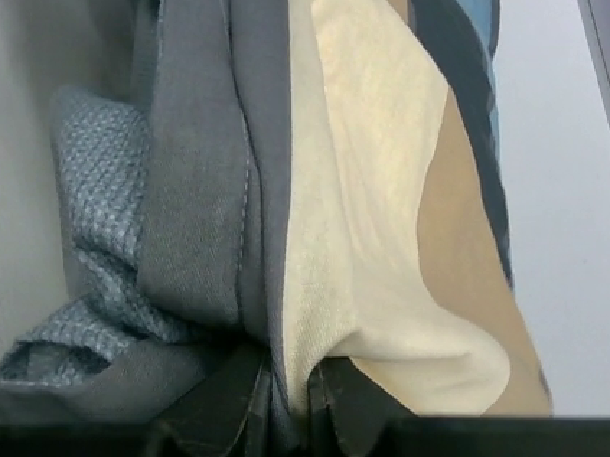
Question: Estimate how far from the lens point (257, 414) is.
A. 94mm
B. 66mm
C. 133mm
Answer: A

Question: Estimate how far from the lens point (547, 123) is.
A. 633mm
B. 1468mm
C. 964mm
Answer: A

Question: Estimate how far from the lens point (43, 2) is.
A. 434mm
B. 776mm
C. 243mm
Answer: A

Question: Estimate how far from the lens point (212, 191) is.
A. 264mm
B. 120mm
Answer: B

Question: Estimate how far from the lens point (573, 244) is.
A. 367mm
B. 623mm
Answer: B

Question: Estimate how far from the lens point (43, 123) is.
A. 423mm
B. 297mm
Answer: A

